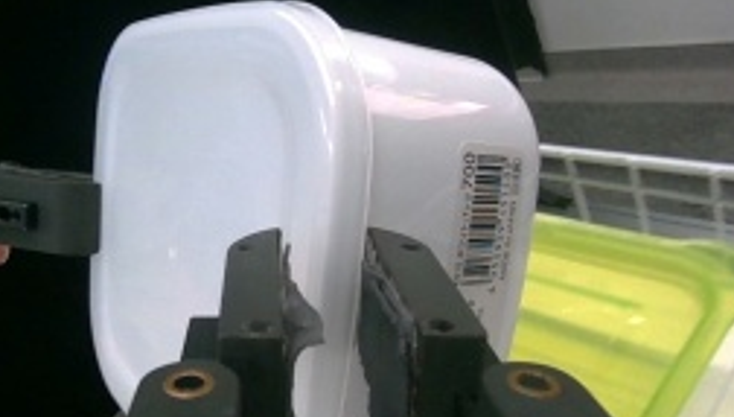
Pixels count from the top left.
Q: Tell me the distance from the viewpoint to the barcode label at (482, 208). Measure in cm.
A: 16.2
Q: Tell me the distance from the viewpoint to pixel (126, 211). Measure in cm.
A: 18.6
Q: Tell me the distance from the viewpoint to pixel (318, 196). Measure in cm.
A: 10.4
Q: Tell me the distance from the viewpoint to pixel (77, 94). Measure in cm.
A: 110.7
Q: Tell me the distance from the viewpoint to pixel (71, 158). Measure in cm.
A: 113.3
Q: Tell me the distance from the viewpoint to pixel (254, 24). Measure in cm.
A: 12.5
